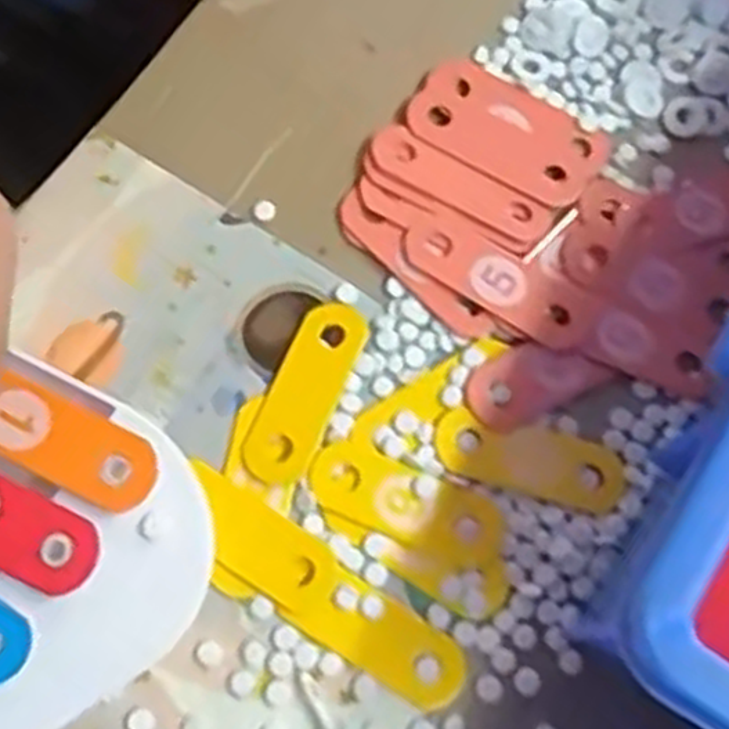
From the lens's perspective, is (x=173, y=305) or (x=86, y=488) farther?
(x=173, y=305)

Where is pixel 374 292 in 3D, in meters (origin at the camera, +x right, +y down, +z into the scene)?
(0.003, -0.025, 0.351)

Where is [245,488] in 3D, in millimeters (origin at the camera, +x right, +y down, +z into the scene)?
(-38, 40, 325)

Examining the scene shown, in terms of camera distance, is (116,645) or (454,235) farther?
(454,235)

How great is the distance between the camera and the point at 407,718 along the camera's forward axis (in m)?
0.316

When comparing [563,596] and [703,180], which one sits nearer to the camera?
[563,596]

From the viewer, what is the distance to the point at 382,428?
0.336 metres

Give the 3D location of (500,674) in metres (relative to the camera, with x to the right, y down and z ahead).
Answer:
(0.041, 0.095, 0.323)

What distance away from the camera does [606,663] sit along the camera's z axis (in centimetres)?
32.8

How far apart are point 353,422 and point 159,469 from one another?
72mm

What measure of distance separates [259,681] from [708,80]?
27.3cm

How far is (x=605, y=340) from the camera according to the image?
353mm

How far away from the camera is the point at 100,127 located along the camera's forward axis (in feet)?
1.170

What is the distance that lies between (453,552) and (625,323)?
10.1 centimetres

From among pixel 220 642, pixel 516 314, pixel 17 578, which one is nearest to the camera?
pixel 17 578

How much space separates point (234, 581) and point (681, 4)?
273 mm

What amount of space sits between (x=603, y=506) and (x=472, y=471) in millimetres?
45

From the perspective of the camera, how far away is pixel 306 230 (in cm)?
35.4

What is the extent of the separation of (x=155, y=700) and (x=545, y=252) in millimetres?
196

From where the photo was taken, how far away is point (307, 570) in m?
0.321

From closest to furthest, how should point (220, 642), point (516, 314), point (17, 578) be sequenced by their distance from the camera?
1. point (17, 578)
2. point (220, 642)
3. point (516, 314)

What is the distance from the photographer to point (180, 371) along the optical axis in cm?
33.9

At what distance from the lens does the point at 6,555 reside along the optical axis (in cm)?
27.8
